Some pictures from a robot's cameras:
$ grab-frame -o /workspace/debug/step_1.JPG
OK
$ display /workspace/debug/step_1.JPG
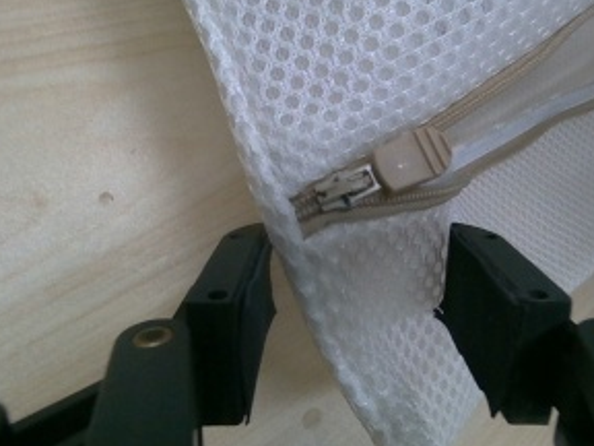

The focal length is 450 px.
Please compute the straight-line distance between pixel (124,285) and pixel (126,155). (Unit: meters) 0.034
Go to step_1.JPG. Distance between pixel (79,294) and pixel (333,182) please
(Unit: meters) 0.070
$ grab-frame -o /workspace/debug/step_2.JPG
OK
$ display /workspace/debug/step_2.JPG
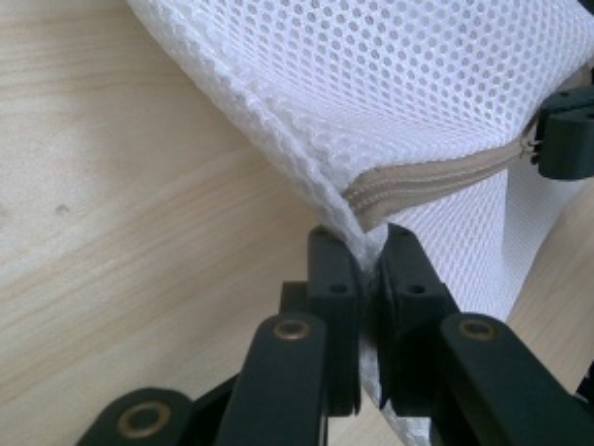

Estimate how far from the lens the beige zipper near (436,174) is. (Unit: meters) 0.133
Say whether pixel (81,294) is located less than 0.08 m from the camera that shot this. no
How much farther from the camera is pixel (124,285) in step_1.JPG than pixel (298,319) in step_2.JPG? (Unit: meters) 0.043
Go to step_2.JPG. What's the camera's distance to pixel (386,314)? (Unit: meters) 0.083
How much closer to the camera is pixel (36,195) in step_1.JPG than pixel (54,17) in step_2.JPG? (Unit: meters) 0.032
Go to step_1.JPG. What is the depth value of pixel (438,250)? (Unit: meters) 0.110
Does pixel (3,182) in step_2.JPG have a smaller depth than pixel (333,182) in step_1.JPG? no
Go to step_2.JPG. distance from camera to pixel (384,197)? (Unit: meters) 0.108
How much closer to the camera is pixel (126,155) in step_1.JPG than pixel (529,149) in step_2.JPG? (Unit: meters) 0.051
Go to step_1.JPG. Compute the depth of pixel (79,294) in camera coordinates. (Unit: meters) 0.114
